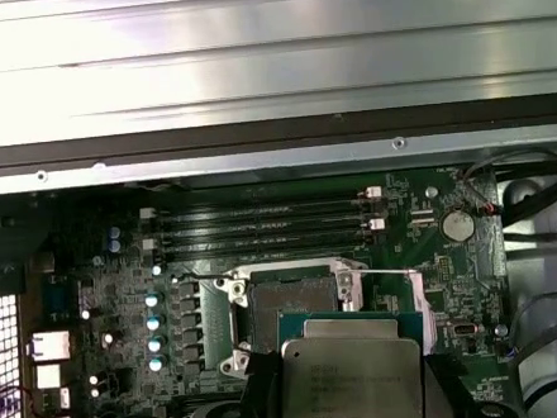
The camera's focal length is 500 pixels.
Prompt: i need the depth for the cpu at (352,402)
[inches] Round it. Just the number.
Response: 6

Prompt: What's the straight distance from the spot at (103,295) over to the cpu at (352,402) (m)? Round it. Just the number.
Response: 0.24

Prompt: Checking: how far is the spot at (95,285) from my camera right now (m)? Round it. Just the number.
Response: 0.35

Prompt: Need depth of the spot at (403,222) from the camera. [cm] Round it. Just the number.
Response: 33

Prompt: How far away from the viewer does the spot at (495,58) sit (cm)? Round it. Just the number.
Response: 35

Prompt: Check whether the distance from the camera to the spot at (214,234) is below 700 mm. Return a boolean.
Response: True

